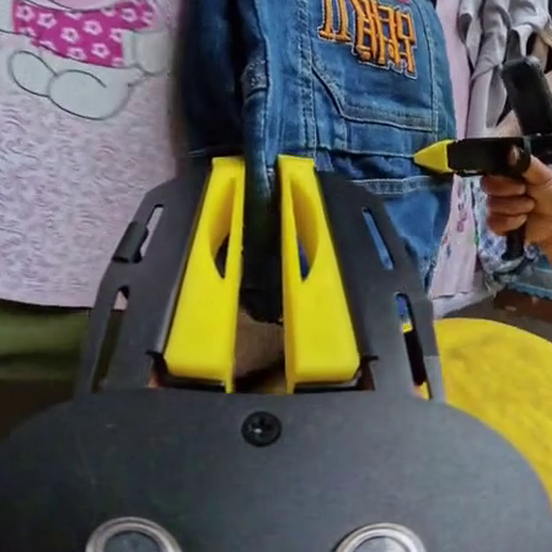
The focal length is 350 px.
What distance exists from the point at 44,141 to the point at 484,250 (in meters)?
0.983

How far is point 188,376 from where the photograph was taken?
0.070 meters

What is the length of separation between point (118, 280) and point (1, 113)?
129mm

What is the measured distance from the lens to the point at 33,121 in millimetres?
135

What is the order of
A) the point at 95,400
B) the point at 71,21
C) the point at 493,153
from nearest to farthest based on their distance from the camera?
the point at 95,400 < the point at 71,21 < the point at 493,153

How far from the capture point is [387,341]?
7.5 centimetres

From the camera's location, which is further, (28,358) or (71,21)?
(28,358)

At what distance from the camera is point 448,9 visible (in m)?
0.407

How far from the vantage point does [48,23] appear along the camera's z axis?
11.7 centimetres

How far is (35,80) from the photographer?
4.98 inches

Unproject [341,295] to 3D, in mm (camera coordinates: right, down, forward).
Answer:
(15, 5, 82)

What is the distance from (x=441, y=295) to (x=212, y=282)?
2.285 feet

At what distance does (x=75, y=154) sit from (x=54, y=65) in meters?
0.049

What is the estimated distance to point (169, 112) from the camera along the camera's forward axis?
0.591ft

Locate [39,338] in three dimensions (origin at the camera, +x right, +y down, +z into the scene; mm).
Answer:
(-133, 45, 176)

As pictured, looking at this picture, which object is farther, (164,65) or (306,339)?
(164,65)

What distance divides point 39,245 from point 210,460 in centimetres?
16.4

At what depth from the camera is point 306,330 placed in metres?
0.077

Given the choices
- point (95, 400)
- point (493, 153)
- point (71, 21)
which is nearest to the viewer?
point (95, 400)

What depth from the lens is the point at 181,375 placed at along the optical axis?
0.070 m

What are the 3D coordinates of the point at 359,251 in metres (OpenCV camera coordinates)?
(0.022, -0.006, 0.090)

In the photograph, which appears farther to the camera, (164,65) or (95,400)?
(164,65)

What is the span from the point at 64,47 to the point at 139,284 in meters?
0.145
